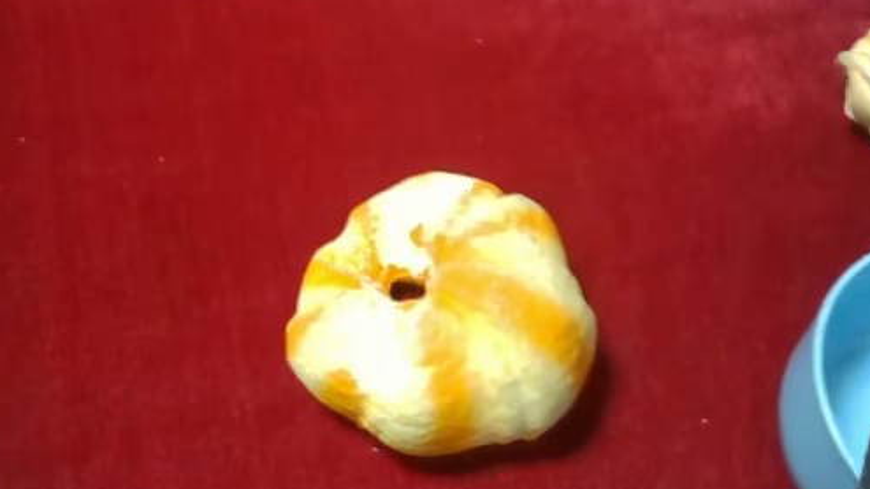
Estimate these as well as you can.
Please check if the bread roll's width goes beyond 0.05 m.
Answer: Yes
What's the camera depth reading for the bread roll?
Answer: 0.345 m
